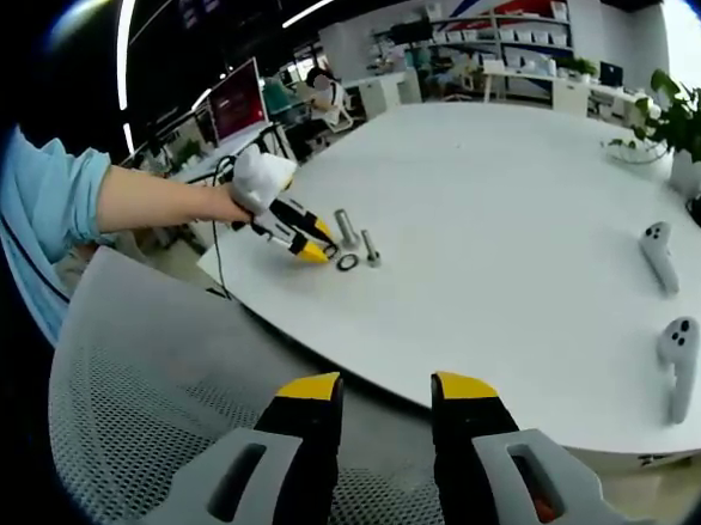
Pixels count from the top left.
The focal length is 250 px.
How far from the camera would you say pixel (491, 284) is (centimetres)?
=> approximately 27.8 cm
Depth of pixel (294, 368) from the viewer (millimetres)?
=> approximately 296 mm
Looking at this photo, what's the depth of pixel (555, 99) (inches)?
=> approximately 62.2 in
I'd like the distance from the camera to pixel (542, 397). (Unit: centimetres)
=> approximately 16.5 cm
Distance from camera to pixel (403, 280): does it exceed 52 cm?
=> nope
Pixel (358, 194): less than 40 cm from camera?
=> nope
